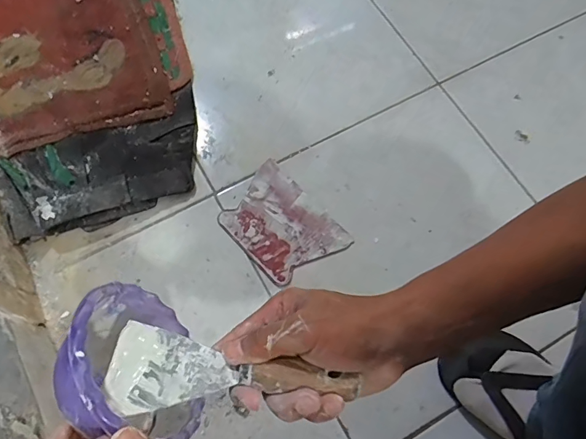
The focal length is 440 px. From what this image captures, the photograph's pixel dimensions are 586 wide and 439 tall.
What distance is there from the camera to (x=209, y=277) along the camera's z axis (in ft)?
1.94

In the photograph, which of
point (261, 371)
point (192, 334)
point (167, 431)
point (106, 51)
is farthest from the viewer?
point (106, 51)

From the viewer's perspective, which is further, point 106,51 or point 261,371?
point 106,51

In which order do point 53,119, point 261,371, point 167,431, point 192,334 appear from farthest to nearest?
point 53,119 → point 192,334 → point 167,431 → point 261,371

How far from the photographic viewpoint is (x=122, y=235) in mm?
605

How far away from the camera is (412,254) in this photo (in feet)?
1.99

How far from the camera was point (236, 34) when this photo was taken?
747 mm

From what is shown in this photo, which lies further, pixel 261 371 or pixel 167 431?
pixel 167 431

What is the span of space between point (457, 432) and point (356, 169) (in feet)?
1.20

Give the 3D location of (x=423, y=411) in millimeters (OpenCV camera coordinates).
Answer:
(161, 237, 540)

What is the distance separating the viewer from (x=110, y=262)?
1.934 ft

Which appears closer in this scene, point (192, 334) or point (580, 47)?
point (192, 334)

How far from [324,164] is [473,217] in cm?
22.5

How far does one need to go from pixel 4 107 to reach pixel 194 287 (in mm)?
390

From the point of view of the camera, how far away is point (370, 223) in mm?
620

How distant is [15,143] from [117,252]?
0.22 metres

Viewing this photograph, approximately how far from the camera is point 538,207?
32.7cm

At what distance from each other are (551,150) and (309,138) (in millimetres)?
371

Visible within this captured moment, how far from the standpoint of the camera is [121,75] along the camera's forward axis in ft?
2.19

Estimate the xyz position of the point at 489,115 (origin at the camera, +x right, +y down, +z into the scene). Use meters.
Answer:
(0.306, -0.162, 0.687)

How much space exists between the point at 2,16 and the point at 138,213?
412mm

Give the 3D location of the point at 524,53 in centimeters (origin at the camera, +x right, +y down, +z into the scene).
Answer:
(37.9, -27.2, 72.5)

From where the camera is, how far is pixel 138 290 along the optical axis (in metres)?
0.36
